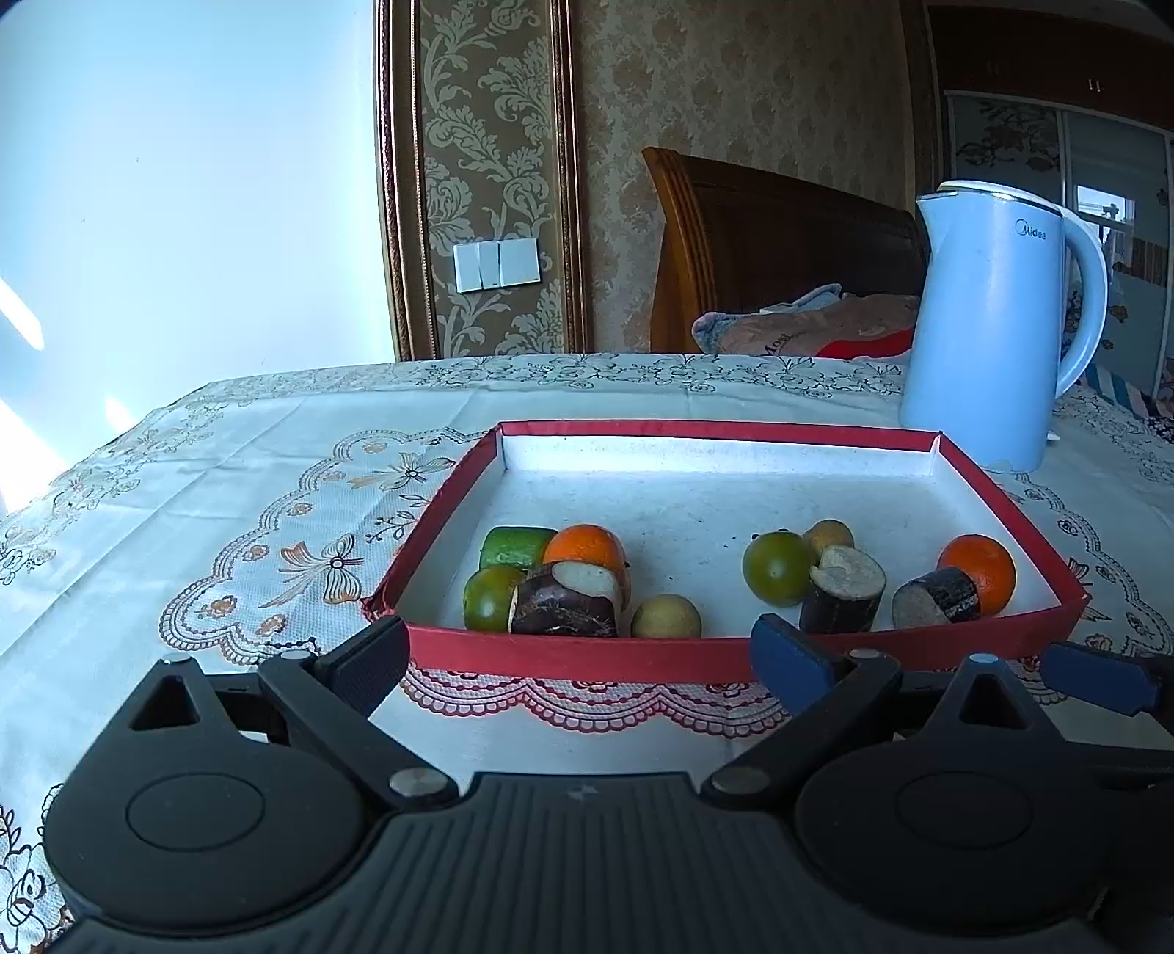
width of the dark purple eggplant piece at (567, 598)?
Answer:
2.5 cm
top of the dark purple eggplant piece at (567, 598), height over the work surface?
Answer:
5.1 cm
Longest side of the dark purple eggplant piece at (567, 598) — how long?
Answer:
3.8 cm
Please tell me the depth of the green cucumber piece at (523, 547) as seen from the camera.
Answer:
24.1 cm
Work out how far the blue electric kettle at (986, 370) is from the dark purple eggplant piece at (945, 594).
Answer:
26.7 cm
